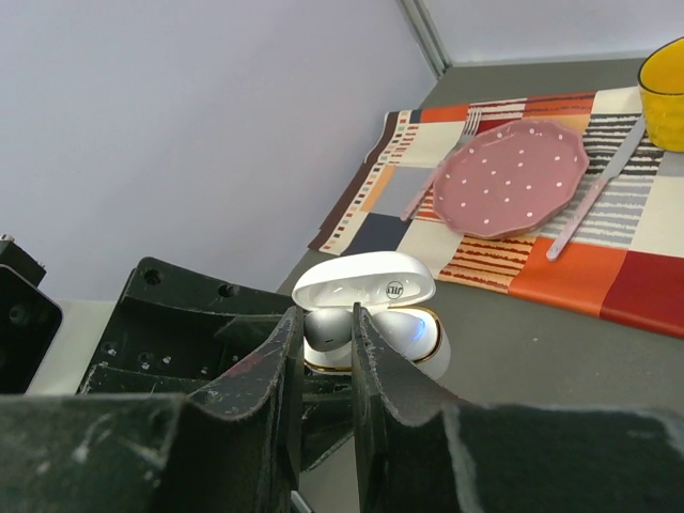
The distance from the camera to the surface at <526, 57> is 70 cm.
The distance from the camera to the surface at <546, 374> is 40 cm.
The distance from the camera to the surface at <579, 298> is 41 cm.
